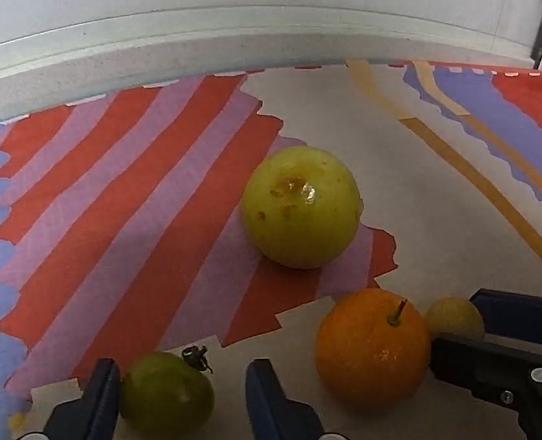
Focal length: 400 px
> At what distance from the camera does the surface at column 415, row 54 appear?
About 0.363 m.
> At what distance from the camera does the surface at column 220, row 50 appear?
About 0.269 m.
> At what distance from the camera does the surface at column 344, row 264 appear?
About 0.177 m.
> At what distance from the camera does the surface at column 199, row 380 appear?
About 0.107 m.
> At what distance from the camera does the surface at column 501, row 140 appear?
About 0.317 m.
